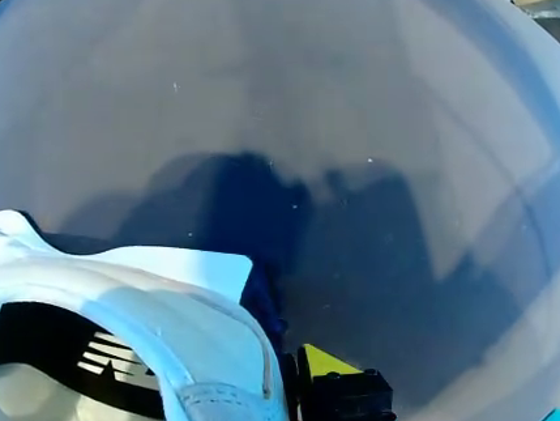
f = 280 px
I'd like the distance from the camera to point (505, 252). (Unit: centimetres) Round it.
16
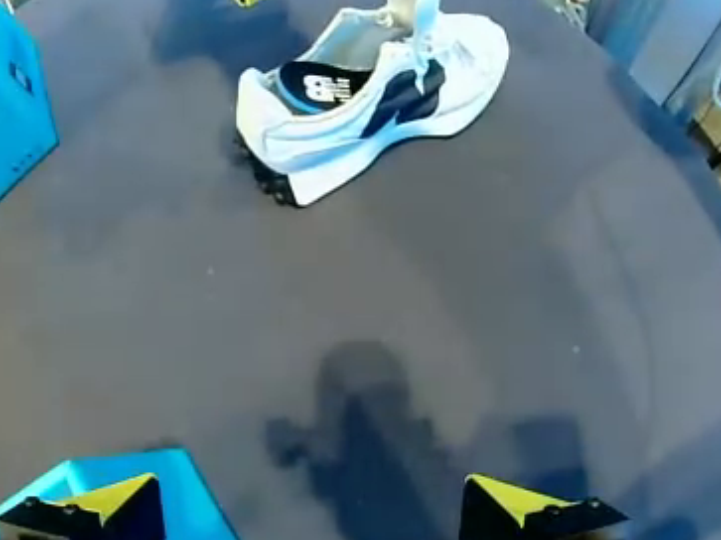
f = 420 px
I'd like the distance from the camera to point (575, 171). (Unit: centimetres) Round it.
37
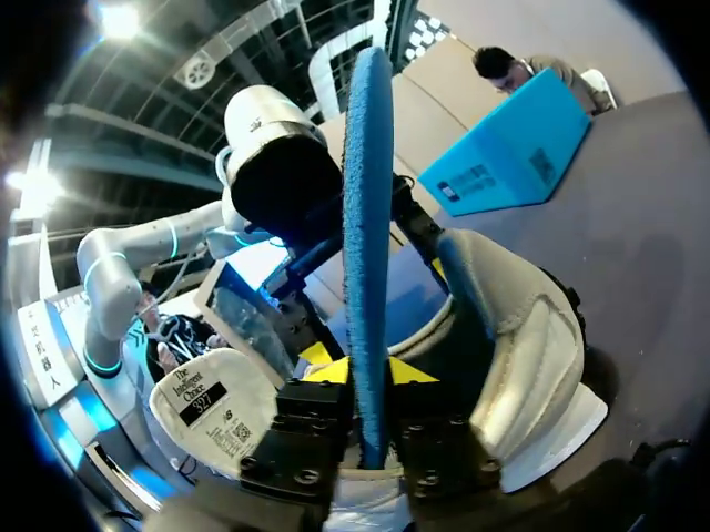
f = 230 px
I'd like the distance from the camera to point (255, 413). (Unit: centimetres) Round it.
11
